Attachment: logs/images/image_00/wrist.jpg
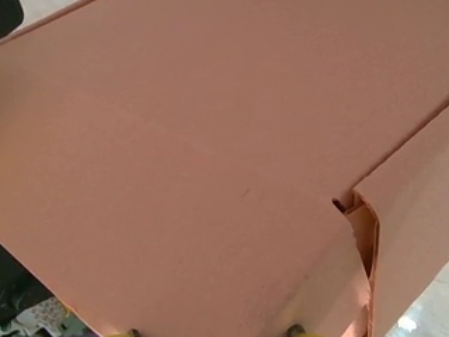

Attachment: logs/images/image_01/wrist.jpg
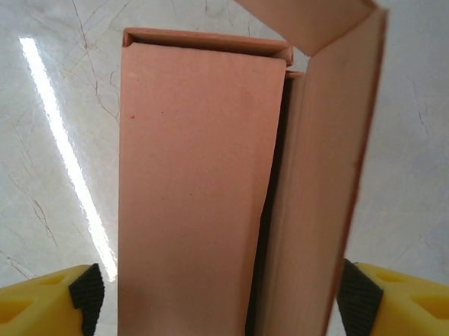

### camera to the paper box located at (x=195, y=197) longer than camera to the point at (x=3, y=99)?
no

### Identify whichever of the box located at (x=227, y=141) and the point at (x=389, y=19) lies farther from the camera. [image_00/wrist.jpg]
the point at (x=389, y=19)

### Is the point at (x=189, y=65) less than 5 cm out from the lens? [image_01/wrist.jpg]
no

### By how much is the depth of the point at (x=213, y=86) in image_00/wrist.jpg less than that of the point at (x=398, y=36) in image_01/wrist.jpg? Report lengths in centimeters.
3.3 cm

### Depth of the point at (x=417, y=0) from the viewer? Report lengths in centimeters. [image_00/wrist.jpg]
about 15.6 cm

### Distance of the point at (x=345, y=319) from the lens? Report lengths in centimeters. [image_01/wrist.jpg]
about 8.8 cm

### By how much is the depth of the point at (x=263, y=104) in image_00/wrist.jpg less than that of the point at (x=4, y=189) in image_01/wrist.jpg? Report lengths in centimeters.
4.4 cm

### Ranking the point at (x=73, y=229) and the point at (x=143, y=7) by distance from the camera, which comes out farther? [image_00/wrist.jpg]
the point at (x=143, y=7)

